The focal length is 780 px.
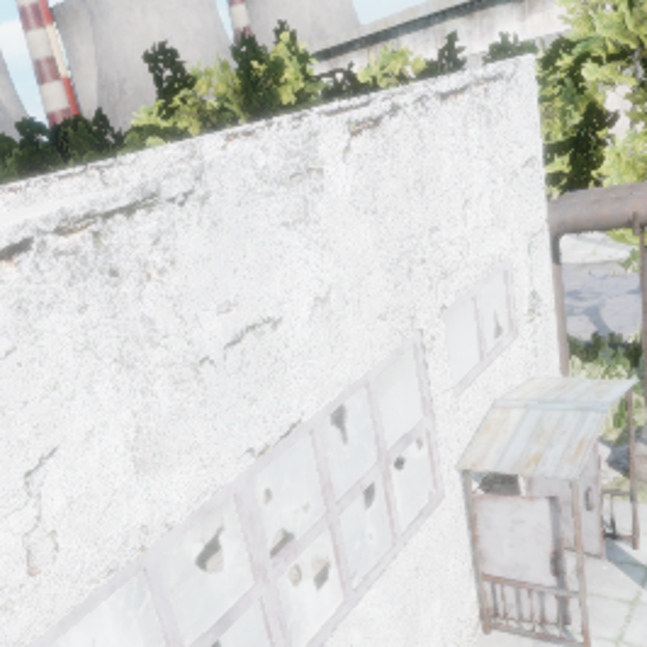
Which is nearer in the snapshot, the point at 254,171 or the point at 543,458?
the point at 254,171

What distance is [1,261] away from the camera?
5.03 metres

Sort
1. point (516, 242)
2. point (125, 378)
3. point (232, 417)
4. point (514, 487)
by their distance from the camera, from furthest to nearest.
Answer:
point (514, 487)
point (516, 242)
point (232, 417)
point (125, 378)

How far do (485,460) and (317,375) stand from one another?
399 centimetres

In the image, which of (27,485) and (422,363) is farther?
(422,363)

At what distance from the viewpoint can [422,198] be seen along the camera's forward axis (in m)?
10.5

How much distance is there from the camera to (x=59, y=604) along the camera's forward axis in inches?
209

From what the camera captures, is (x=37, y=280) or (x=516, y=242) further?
(x=516, y=242)

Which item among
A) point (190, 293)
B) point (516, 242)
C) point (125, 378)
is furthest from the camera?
point (516, 242)

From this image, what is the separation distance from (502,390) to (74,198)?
11791 millimetres

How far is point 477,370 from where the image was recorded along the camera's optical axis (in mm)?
12232

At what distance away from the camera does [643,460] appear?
1589 centimetres

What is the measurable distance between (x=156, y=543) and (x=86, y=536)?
2.78 ft

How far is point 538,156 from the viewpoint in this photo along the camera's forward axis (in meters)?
14.3

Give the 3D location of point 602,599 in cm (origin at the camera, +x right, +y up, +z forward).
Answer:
(424, -438, 1278)

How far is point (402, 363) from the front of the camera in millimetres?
16806

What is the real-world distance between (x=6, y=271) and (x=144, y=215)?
57.3 inches

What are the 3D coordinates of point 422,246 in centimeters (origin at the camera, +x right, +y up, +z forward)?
(116, 91, 1054)

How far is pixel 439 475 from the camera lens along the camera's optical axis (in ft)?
36.4

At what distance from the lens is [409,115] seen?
403 inches

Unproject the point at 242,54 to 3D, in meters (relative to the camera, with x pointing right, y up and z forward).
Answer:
(-2.36, 7.07, 21.77)

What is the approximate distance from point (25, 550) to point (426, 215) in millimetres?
7117

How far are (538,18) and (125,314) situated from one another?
33.4m
